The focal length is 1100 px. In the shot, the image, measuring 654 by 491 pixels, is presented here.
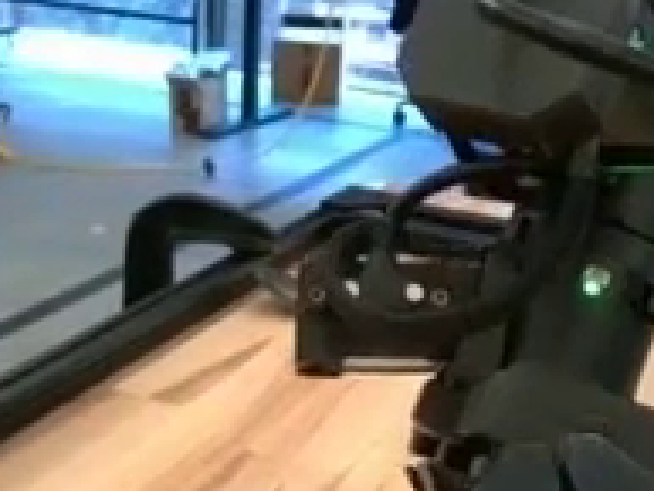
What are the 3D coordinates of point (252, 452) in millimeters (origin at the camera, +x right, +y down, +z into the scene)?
(-33, 96, 511)

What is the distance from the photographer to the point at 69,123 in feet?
16.527

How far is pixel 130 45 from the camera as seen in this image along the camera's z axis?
16.674ft

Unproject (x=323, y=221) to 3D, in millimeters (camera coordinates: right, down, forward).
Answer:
(0, -17, 824)

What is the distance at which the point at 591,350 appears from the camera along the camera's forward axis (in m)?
0.327

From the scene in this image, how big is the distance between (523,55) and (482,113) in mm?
19

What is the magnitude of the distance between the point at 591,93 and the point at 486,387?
3.90 inches

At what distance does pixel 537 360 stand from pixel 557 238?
4.3 cm

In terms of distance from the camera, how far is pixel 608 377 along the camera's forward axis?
32.9 cm

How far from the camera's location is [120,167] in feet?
14.877

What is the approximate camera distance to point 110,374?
0.583m

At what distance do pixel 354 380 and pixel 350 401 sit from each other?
0.025 m

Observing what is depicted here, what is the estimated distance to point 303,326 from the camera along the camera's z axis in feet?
1.120

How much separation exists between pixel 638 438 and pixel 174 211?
18.62 inches

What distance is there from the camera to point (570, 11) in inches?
11.23

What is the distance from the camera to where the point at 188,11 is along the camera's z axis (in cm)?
499.5

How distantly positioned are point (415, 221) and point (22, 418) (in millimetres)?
384

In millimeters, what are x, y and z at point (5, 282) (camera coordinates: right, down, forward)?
(-911, 112, 3274)
